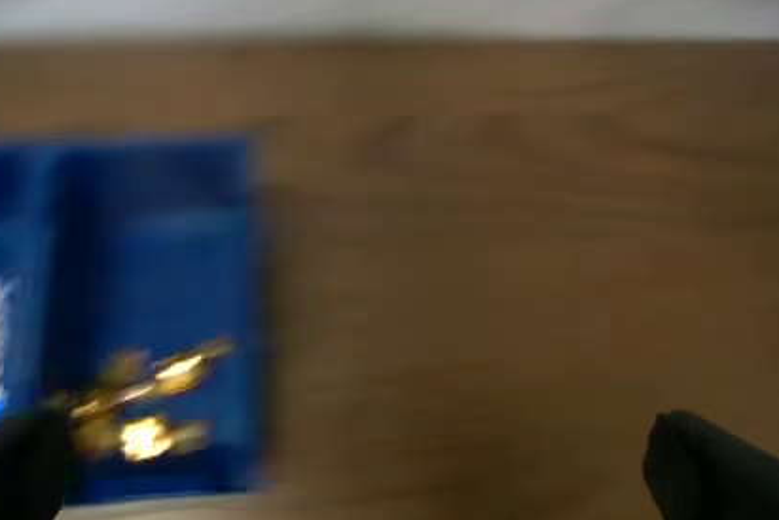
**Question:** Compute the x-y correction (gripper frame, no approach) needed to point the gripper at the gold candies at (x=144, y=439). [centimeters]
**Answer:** It's 11.5cm to the left and 17.3cm down in the gripper's frame.

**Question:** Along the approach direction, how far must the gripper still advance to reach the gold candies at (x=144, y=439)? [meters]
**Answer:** Approx. 0.149m.

